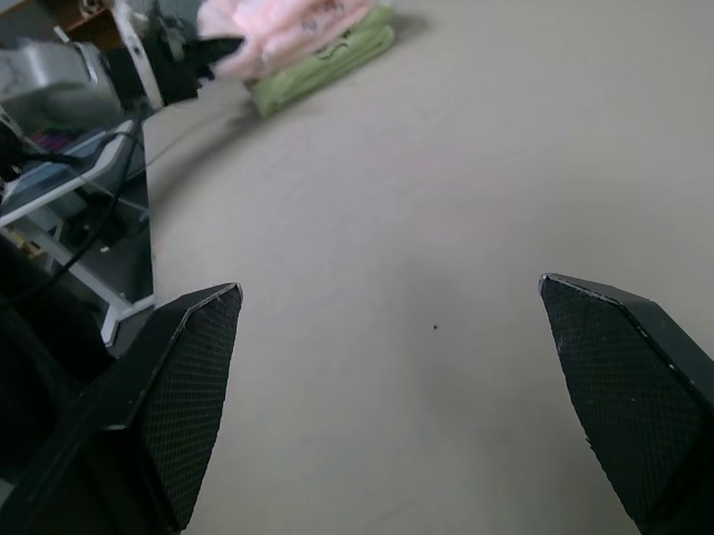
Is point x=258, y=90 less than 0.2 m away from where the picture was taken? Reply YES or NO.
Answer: NO
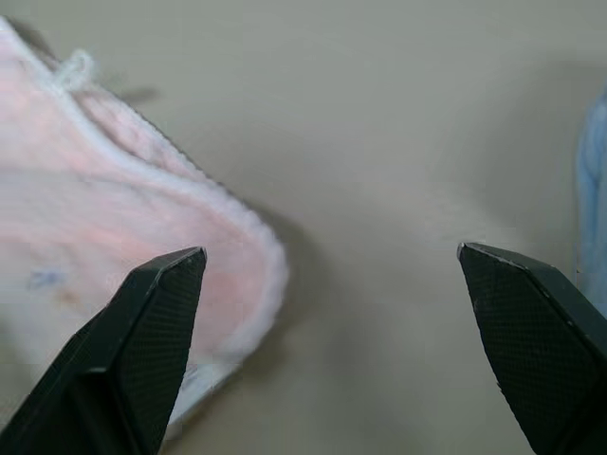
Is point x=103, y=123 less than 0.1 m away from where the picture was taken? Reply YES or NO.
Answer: NO
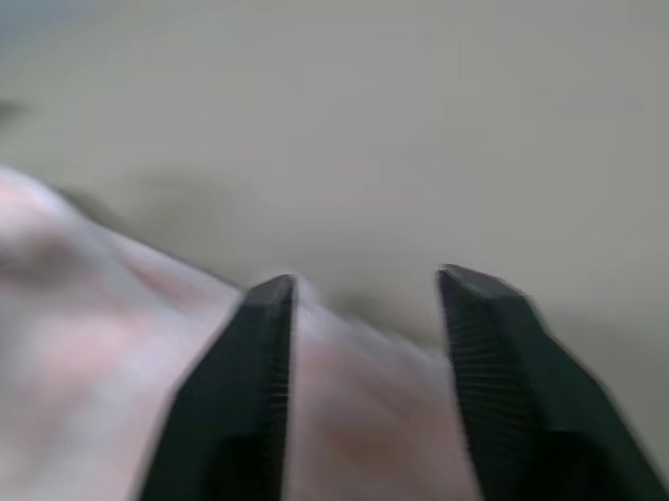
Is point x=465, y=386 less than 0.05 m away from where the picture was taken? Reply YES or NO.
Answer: NO
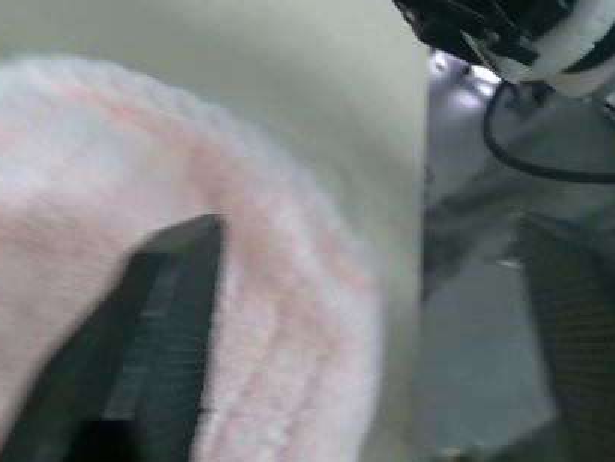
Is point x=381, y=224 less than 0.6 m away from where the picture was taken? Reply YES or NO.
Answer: YES
